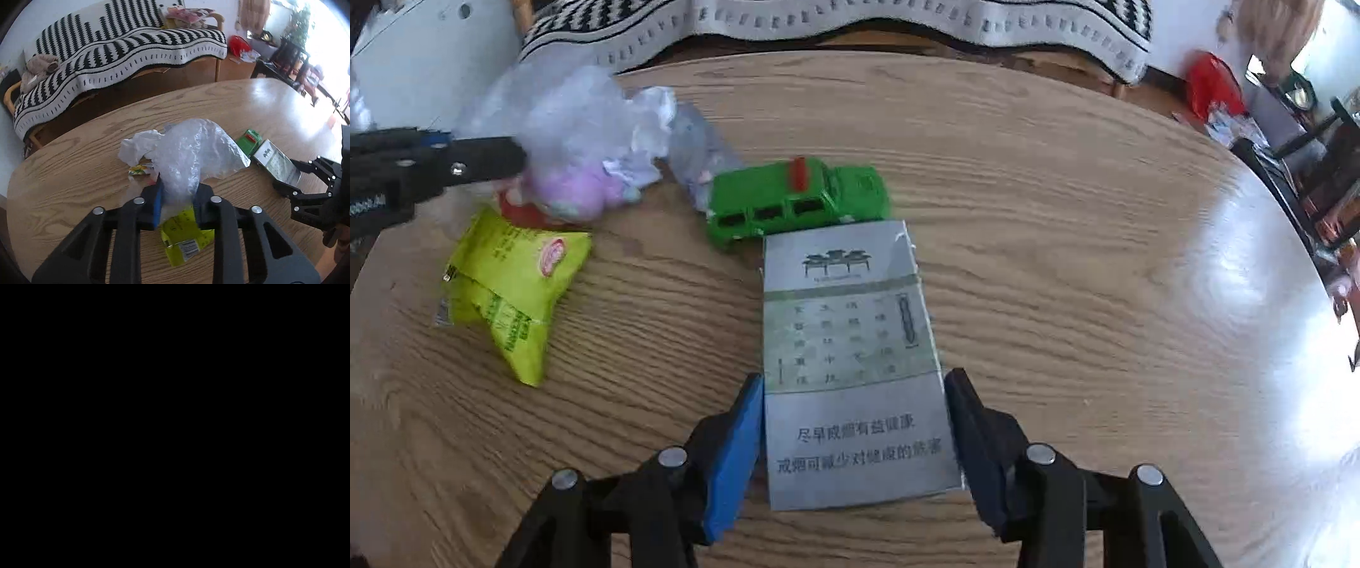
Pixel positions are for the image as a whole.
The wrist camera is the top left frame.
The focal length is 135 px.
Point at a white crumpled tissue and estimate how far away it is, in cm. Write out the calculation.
Position in the image: (138, 148)
Edge pixels: (135, 133), (146, 158)
Span in pixels = sqrt((146 - 135)^2 + (158 - 133)^2) = 27 px
Actual span ≈ 4.1 cm
Distance = focal length * actual span / span in pixels = 135 * 4.1 / 27 = 20.5 cm
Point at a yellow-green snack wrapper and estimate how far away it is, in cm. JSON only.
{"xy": [186, 238], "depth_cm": 10.7}
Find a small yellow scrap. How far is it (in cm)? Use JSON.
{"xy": [139, 170], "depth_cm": 19.1}
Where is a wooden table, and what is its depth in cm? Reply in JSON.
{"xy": [76, 175], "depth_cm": 19.4}
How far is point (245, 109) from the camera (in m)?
0.273
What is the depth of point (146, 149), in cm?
19.3
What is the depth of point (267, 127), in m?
0.242
